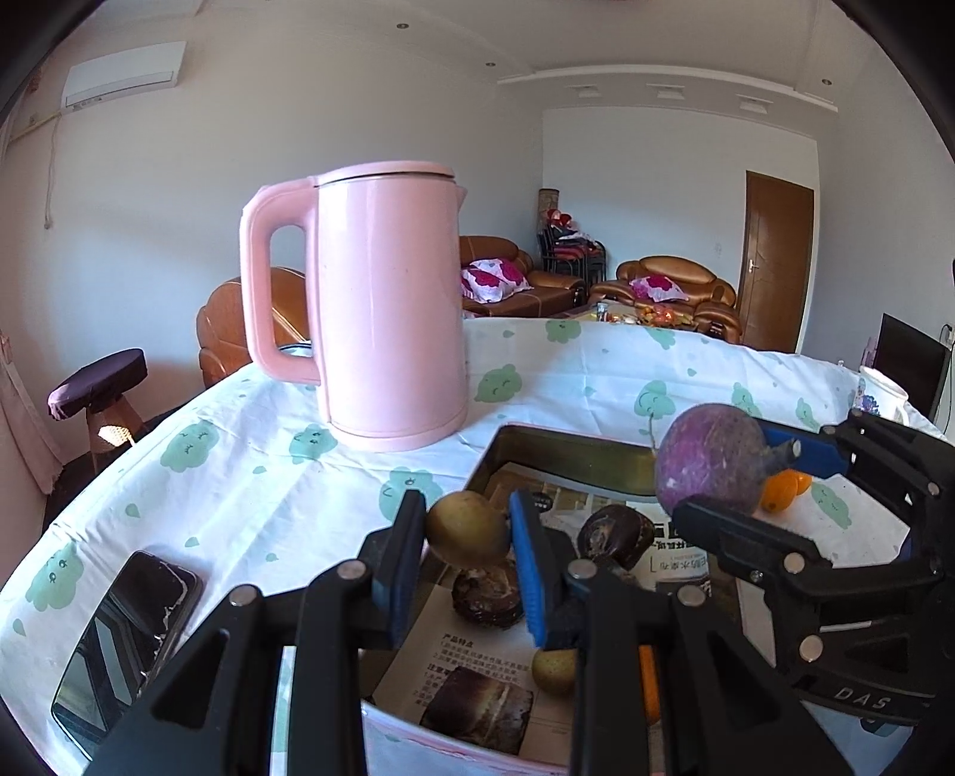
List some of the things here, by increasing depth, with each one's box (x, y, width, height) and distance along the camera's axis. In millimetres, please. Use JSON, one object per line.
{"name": "dark brown water chestnut", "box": [452, 559, 71, 69], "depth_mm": 154}
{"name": "dark brown water chestnut", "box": [577, 504, 77, 67], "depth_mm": 175}
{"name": "pink electric kettle", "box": [240, 161, 228, 291], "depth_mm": 279}
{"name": "brown leather sofa", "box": [196, 267, 114, 121], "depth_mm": 1332}
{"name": "brown leather sofa", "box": [589, 255, 153, 89], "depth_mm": 2937}
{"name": "brown leather sofa", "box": [460, 236, 125, 82], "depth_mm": 3010}

